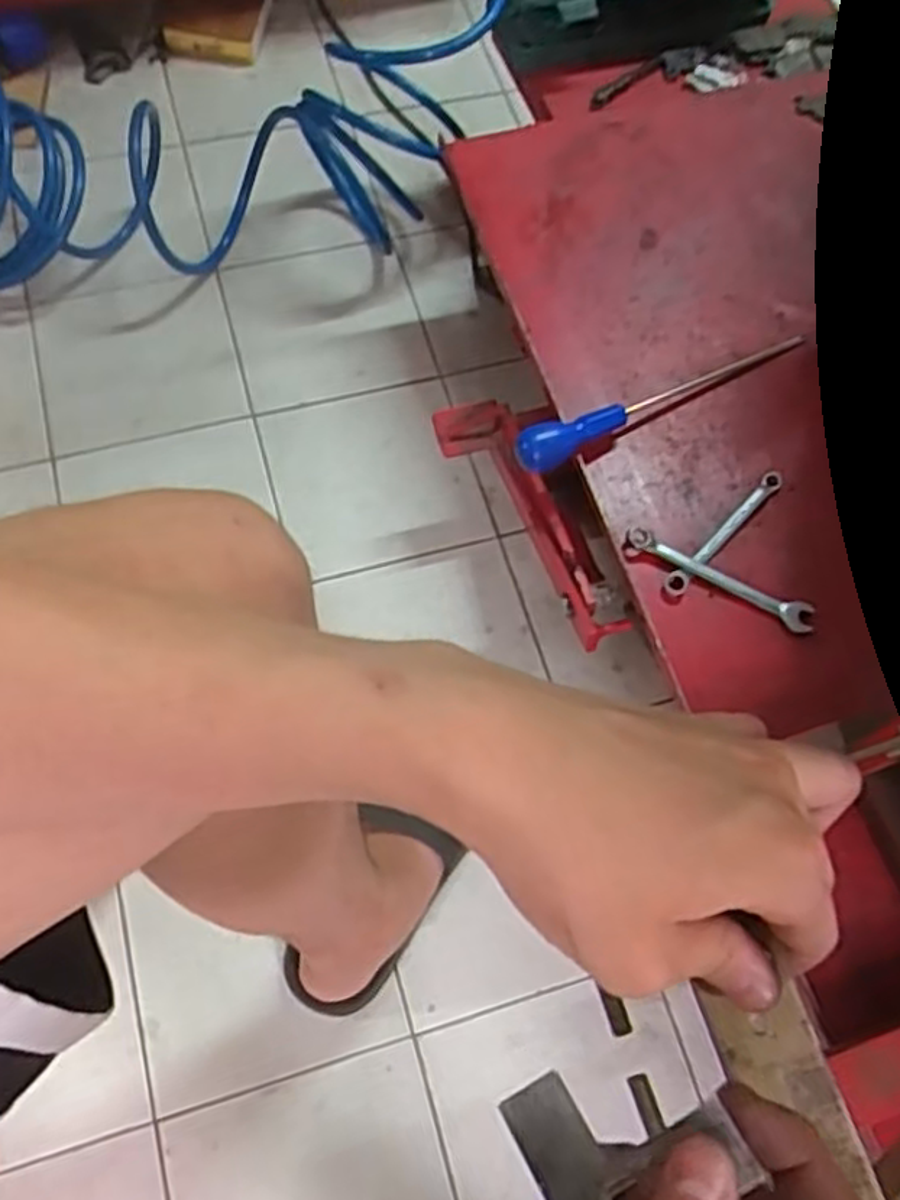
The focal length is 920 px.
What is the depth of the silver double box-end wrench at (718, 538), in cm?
68.6
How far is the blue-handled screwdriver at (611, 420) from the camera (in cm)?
71.6
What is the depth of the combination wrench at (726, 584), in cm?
67.1
